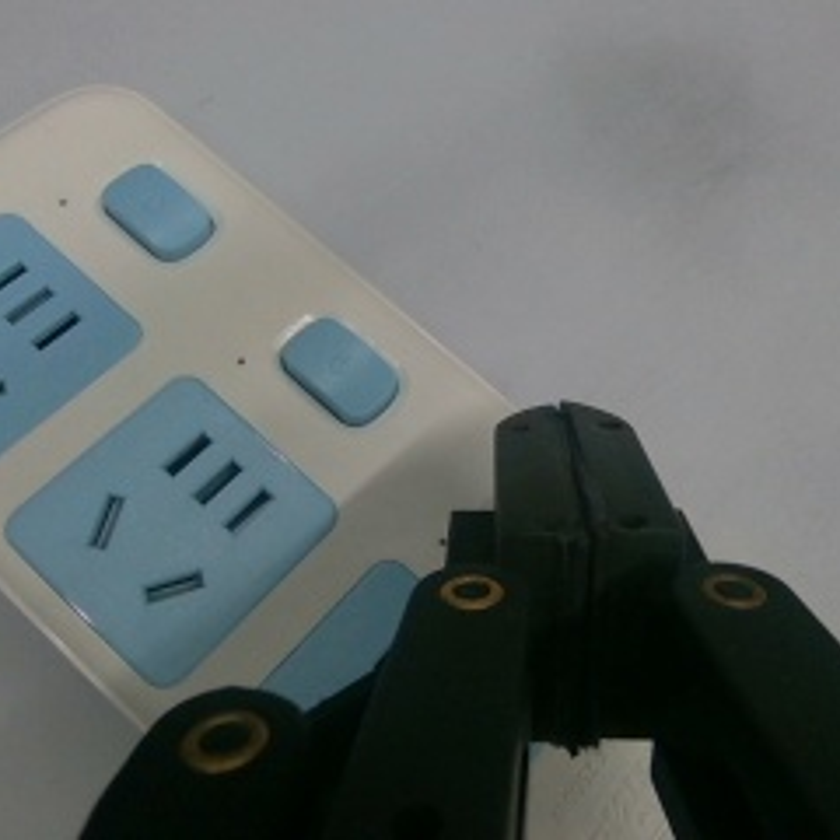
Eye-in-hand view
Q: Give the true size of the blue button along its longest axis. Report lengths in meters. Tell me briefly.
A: Looks like 0.019 metres.
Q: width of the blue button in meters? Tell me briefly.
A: About 0.011 metres across.
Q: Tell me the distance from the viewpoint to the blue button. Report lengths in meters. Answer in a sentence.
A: It's 0.121 metres away.
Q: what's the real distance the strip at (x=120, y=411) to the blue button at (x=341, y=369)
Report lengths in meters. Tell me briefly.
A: Estimated: 0.033 metres.
